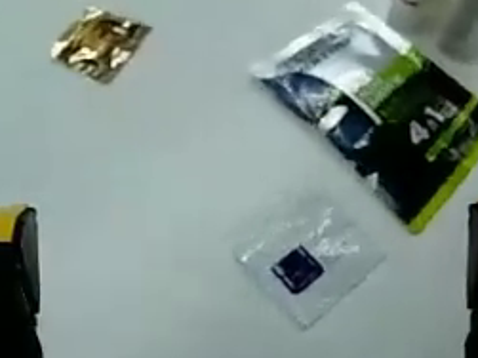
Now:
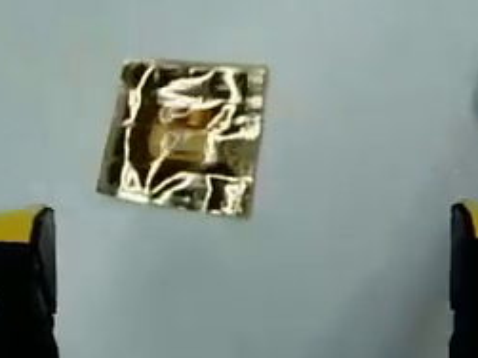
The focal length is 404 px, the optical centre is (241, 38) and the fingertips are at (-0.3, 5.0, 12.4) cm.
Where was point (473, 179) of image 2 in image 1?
[235, 114]
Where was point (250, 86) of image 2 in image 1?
[139, 34]
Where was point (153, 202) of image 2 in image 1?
[69, 68]
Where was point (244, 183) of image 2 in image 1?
[114, 72]
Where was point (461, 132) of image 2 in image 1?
[240, 86]
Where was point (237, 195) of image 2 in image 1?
[109, 76]
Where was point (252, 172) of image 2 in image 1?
[120, 69]
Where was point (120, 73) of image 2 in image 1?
[82, 12]
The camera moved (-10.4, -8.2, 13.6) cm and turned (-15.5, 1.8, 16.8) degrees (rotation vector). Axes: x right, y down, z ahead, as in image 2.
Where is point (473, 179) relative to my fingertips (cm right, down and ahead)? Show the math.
In image 1: (235, 114)
Lens distortion: too large to triangulate
Depth ≈ 13.8 cm
Right of the camera ≈ 9.5 cm
Down from the camera ≈ 5.8 cm
From the fingertips = (right, down, depth) - fingertips = (9.5, 5.8, 13.8) - (-0.3, 5.0, 12.4) = (9.8, 0.8, 1.4) cm
Between the fingers? no
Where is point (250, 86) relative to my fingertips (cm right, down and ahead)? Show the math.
In image 1: (139, 34)
Lens distortion: small
Without the rotation = (139, 34) rotated by (15.5, -1.8, -16.8) degrees = (109, -44)
Parallax in x = 109 - 250 = -141 px
Pixels from centre = 109 - 241 = -132 px
Depth = (focal length × move right - pixels from centre × move ahead) / parallax = (404 × (-10.4) - (-132) × 13.6) / (-141) = (-4201.6 - (-1795.2)) / (-141) = -2406.4 / (-141) = 17.1 cm
Right of the camera = (x - centre x) × depth / focal length = (250 - 241) × 17.1 / 404 = 0.4 cm
Down from the camera = (y - centre y) × depth / focal length = (86 - 38) × 17.1 / 404 = 2.0 cm
From the fingertips = (right, down, depth) - fingertips = (0.4, 2.0, 17.1) - (-0.3, 5.0, 12.4) = (0.7, -3.0, 4.7) cm
Between the fingers? no
